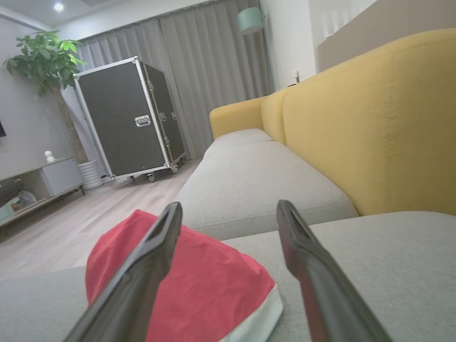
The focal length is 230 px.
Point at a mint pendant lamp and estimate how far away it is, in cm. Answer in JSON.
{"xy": [250, 20], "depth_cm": 269.1}
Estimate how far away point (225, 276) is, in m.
0.222
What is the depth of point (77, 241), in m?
1.573
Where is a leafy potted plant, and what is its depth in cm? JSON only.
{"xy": [48, 60], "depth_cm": 257.8}
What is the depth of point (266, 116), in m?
2.168
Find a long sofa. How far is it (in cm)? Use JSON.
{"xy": [255, 185], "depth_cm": 73.2}
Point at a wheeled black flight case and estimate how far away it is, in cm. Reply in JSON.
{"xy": [126, 119], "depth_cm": 250.0}
